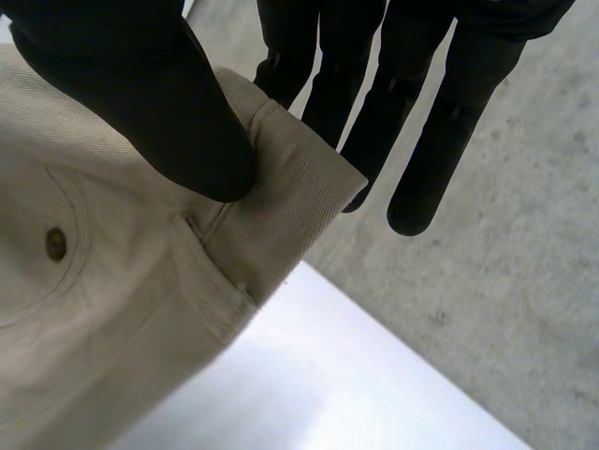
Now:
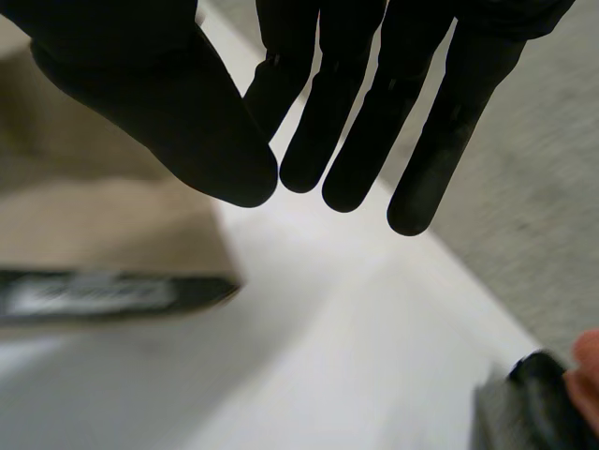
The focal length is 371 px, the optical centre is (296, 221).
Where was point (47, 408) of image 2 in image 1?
out of view
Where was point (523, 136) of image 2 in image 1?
[551, 302]
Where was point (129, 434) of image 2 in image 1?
out of view
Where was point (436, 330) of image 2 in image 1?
out of view
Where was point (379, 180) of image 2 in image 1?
[415, 354]
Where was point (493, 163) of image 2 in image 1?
[528, 330]
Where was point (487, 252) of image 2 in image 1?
[548, 425]
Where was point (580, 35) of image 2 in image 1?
[575, 213]
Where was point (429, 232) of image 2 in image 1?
[479, 406]
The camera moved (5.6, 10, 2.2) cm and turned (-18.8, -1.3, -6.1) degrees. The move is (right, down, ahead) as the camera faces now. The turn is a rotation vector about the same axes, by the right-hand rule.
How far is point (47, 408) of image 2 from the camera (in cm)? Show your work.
In image 1: out of view, so can't triangulate
Depth by eye ≈ 16.0 cm
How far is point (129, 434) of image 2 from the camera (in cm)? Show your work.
In image 1: out of view, so can't triangulate
Depth by eye ≈ 17.2 cm
